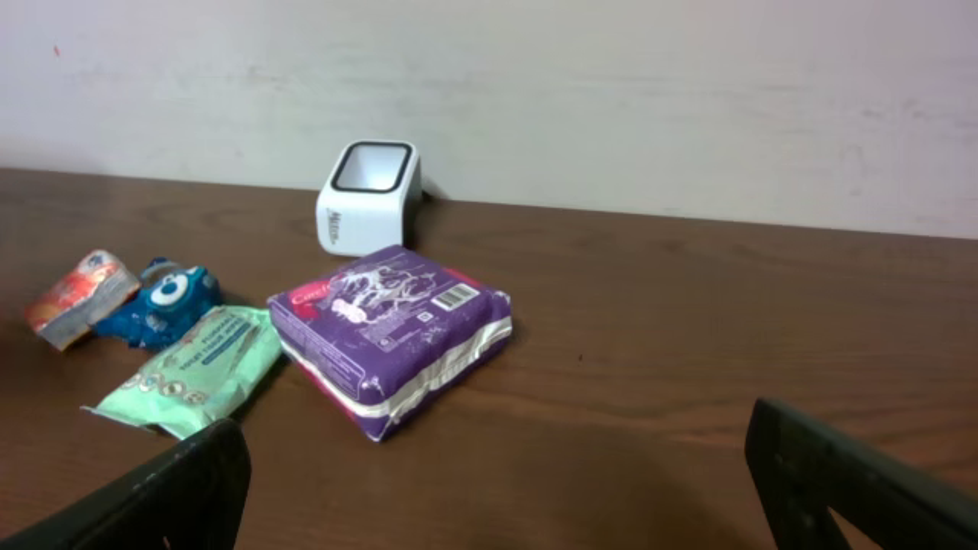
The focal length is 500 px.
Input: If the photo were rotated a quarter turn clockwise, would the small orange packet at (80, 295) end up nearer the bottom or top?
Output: top
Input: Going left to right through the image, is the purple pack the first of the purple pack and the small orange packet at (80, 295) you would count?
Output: no
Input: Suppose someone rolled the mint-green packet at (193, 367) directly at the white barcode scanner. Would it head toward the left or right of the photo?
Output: right
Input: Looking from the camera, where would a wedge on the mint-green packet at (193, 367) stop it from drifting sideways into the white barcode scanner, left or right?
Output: right
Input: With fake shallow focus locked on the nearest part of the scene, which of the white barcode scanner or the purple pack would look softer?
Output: the white barcode scanner
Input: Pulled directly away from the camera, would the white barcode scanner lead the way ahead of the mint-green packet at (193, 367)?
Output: yes
